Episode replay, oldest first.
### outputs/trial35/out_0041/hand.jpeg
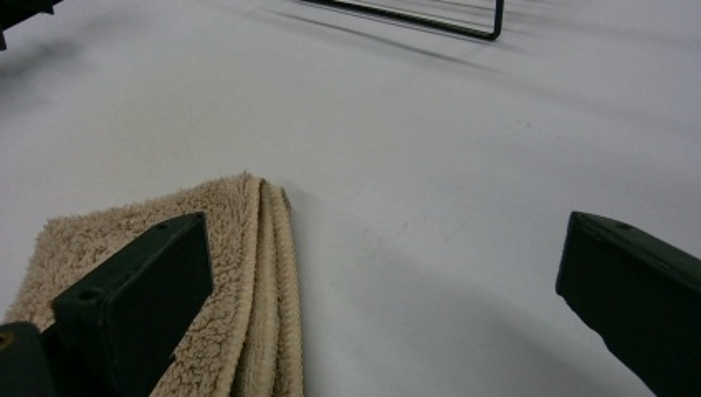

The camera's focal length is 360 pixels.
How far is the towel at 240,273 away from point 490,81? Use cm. 16.3 cm
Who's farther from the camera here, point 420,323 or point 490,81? Point 490,81
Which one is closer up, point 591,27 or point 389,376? Point 389,376
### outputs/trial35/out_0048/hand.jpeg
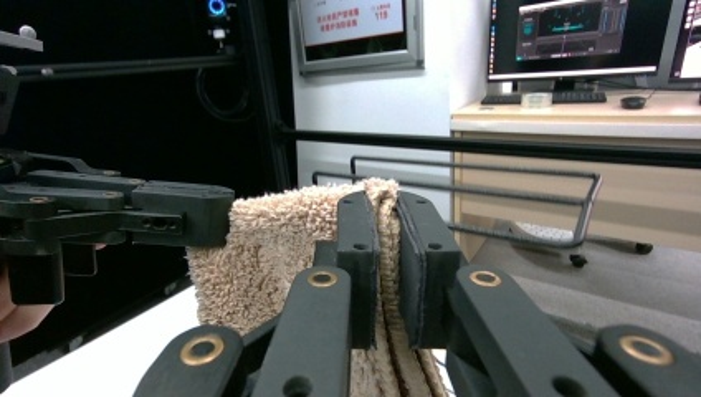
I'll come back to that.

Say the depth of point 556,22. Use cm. 142.4 cm
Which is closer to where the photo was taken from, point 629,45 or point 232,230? Point 232,230
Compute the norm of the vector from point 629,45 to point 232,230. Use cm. 169.0 cm
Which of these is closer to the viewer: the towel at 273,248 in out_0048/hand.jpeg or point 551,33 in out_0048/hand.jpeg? The towel at 273,248 in out_0048/hand.jpeg
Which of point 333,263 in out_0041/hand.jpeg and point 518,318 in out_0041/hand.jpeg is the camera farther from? Point 333,263 in out_0041/hand.jpeg
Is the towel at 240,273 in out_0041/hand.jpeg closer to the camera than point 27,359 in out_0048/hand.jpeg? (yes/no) Yes
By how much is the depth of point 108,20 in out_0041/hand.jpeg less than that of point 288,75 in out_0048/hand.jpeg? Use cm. 106.1 cm
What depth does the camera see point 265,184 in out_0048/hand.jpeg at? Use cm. 176.8 cm
